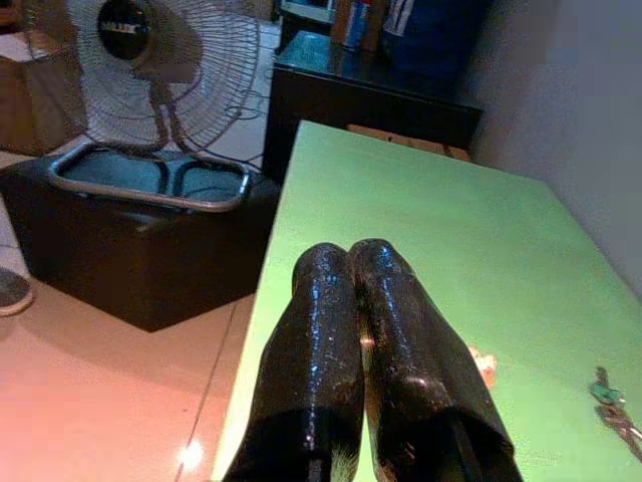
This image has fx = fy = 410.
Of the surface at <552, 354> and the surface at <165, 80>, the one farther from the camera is the surface at <165, 80>.
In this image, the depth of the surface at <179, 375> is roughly 33in.
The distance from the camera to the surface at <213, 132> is 32in.
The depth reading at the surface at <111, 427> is 29in.
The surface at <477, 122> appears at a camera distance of 38in.
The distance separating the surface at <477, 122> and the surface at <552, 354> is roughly 29in.
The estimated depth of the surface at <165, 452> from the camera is 29in.
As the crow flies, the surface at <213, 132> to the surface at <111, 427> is 23in.
